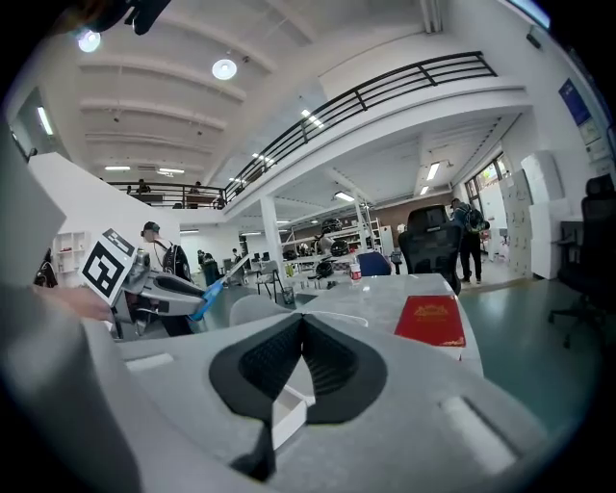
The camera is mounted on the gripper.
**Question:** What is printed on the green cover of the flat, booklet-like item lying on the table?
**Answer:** The cover is red, not green, with gold-coloured markings.

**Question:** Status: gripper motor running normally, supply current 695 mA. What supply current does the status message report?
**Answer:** 695 mA.

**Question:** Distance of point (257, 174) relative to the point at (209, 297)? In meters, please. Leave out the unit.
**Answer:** 4.46

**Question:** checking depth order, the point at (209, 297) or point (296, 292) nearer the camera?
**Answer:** point at (209, 297)

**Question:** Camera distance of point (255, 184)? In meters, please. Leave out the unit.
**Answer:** 3.35

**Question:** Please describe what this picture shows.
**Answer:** The picture shows a wide-angle view from a gripper over a table in a large white indoor workspace, with office chairs, several people and a railed upper level in the background.

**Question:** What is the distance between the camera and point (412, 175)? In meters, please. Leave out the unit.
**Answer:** 3.49

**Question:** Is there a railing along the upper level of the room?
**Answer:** Yes, a dark railing runs along the upper level.

